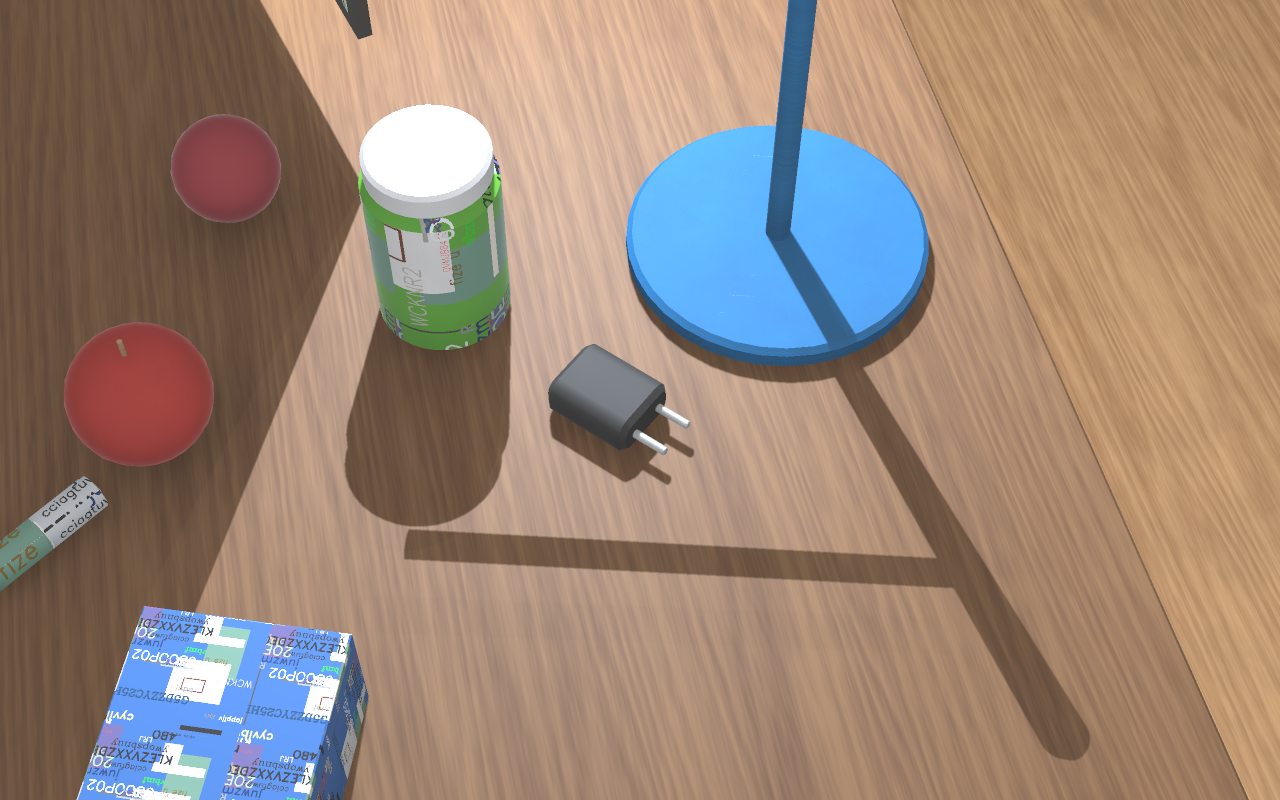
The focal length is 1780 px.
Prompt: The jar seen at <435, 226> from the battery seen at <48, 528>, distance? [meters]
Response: 0.227 m

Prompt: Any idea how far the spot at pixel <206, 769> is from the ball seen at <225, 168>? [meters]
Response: 0.336 m

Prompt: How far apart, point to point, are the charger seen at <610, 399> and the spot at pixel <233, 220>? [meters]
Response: 0.232 m

